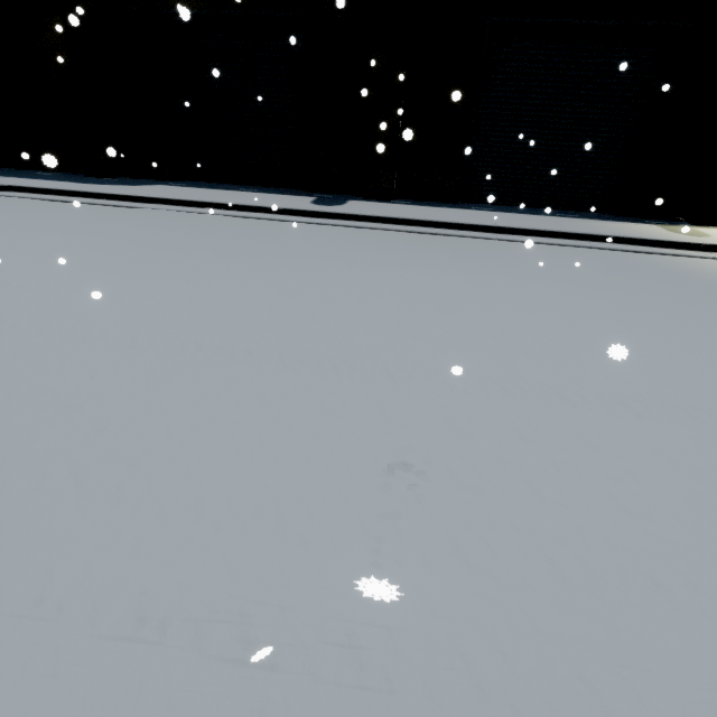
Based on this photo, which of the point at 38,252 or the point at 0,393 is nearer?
the point at 0,393

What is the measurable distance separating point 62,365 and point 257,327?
2.18m

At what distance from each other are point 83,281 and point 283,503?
5625 mm

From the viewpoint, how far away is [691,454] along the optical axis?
3.32 metres

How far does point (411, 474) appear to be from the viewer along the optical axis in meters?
2.99

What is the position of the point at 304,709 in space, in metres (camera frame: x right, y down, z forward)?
(-0.27, 1.75, 1.78)

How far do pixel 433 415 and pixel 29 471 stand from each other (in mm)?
3461

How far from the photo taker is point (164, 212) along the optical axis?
10.0m

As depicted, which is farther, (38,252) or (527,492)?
(38,252)

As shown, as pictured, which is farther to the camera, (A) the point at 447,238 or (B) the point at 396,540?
(A) the point at 447,238

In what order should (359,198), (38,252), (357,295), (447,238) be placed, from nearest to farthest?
(357,295)
(38,252)
(447,238)
(359,198)

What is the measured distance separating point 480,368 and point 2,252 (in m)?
8.91

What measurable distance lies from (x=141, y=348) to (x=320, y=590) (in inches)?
141

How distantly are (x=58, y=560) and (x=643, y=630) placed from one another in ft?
12.0

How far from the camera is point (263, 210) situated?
10.1 meters

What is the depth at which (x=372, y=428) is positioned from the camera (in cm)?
342

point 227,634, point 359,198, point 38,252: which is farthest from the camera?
point 359,198

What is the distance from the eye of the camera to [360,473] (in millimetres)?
2979

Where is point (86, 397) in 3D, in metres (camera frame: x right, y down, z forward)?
(-2.73, 0.39, 3.60)

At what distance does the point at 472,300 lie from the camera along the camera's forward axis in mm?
5988

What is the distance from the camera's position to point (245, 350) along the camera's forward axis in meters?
4.44

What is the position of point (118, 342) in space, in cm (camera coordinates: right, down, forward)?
(-298, -20, 445)

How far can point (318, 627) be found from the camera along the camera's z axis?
207cm
